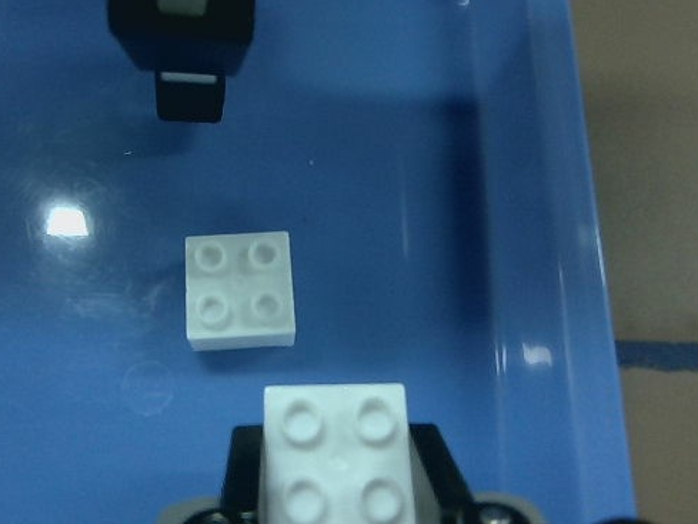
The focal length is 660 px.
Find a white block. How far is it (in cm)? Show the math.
Position in the image: (240, 301)
Opposite edges: (235, 235), (242, 347)
Apparent span = √((242 − 235)² + (347 − 235)²) = 112 px
Real span ≈ 3.4 cm
Depth = focal length × real span / apparent span = 660 × 3.4 / 112 = 20.0 cm
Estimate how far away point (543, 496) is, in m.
0.182
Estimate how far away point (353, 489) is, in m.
0.142
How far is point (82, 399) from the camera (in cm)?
20.5
